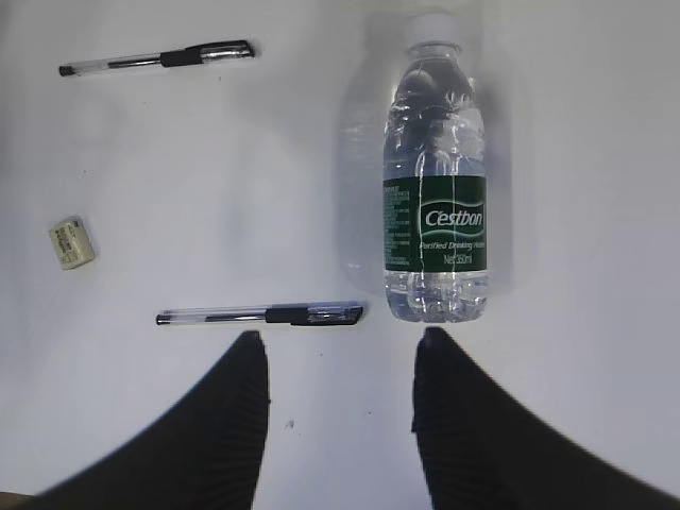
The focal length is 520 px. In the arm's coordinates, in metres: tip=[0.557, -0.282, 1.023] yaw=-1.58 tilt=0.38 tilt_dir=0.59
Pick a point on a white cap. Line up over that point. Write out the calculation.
White cap: at (436, 27)
Where the gripper would land: (399, 244)
Offset right in the picture ≈ 0.018 m
Offset up in the picture ≈ 0.121 m
Picture right, in the arm's axes = (cos(yaw), sin(yaw)) = (cos(-1.58), sin(-1.58)) = (-0.009, -1.000)
Picture up, in the arm's axes = (-sin(yaw), cos(yaw)) = (1.000, -0.009)
Move = offset right × picture right + offset up × picture up = 0.018 × (-0.009, -1.000) + 0.121 × (1.000, -0.009) = (0.121, -0.019) m
New position = tip + move = (0.557, -0.282) + (0.121, -0.019) = (0.678, -0.301) m
Length of the move = √(0.121² + (-0.019)²) = 0.122 m
Lined up before moving (within 0.02 m)? 0.122 ≥ 0.02, so no
